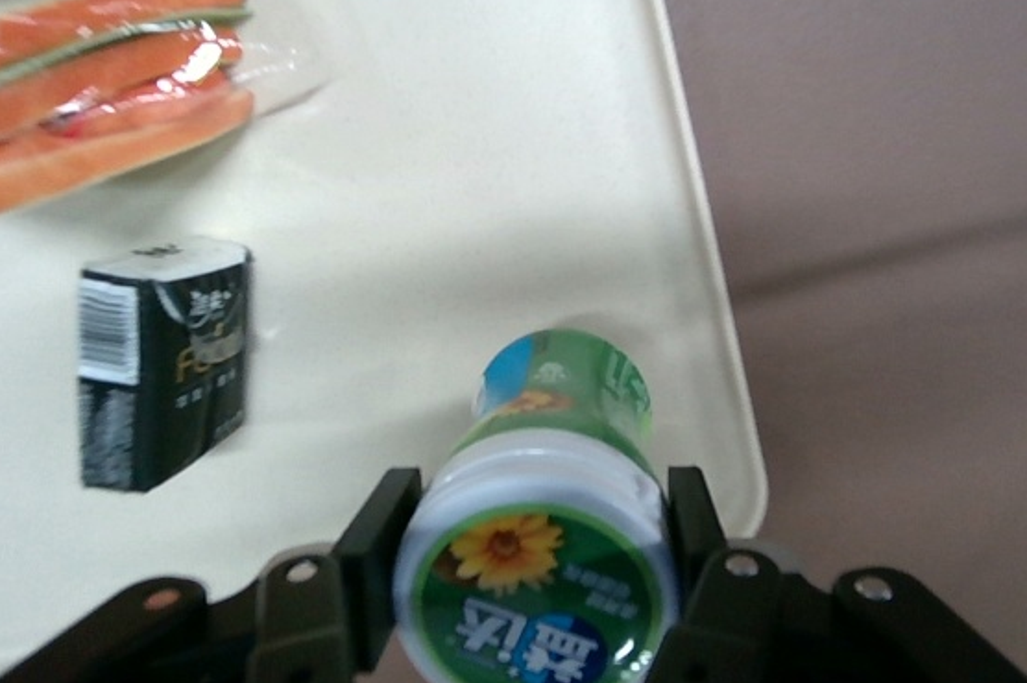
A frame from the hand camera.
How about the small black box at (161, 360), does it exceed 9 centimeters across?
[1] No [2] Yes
1
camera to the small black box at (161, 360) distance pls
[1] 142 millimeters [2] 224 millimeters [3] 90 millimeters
2
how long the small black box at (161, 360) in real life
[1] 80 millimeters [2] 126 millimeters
1
